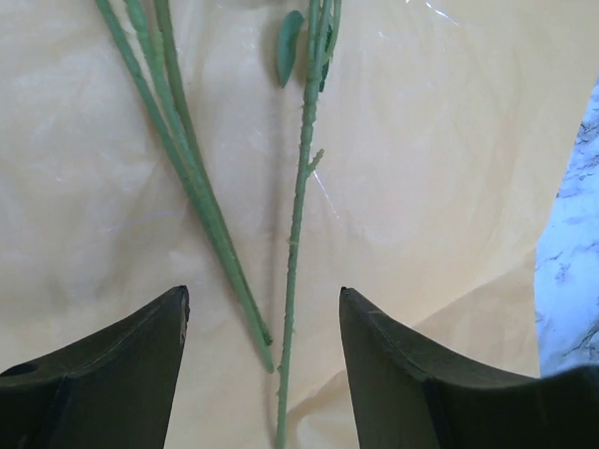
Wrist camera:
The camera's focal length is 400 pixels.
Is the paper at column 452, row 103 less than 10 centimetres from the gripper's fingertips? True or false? False
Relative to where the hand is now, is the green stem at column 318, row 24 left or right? Going by the photo, right.
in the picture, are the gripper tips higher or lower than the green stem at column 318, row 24 In the picture, the gripper tips appear lower than the green stem at column 318, row 24.
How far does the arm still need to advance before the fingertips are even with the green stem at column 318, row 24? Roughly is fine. I'd say 5 inches.
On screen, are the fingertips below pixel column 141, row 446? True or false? False.
